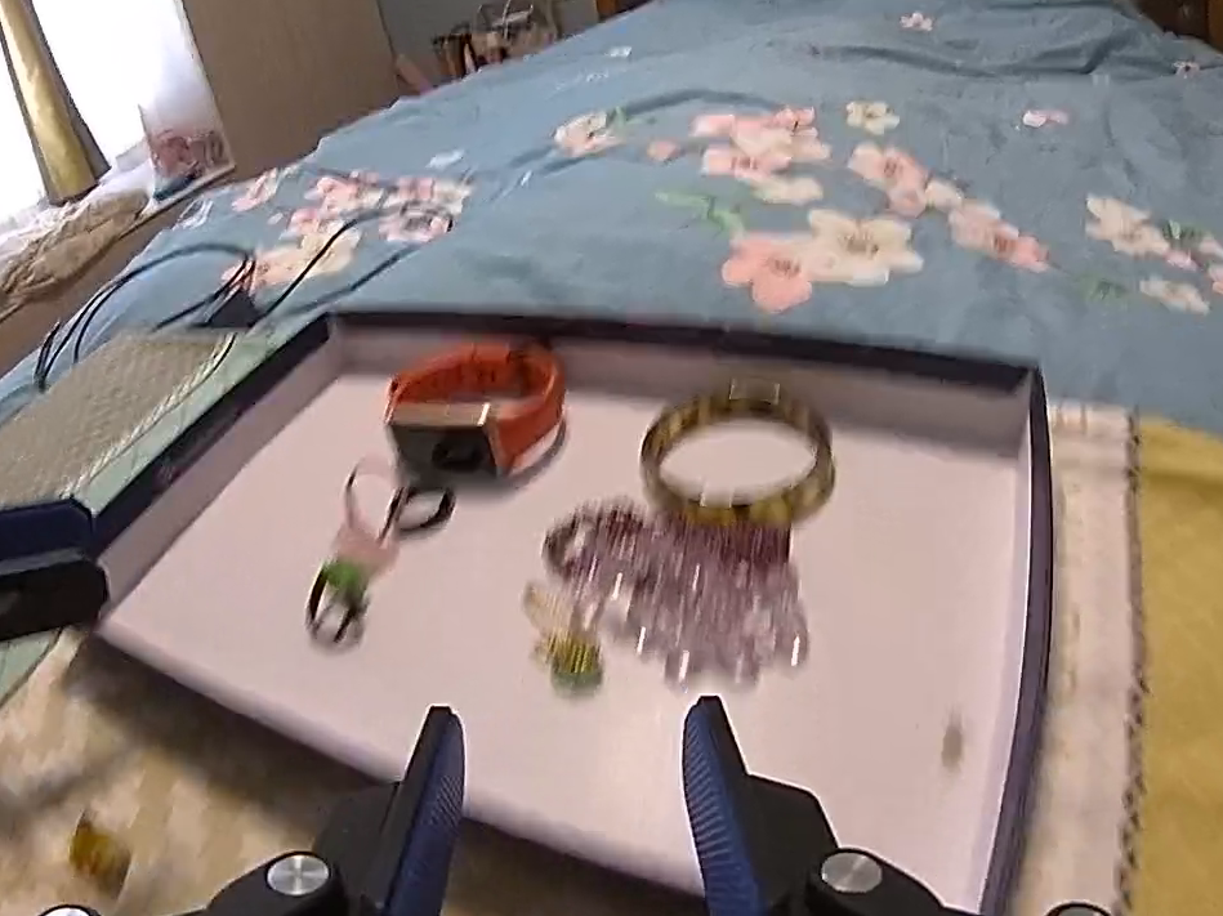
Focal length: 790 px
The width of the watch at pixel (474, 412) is 0.062 m.
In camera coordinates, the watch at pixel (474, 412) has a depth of 0.261 m.
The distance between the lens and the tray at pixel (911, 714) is 0.176 m.
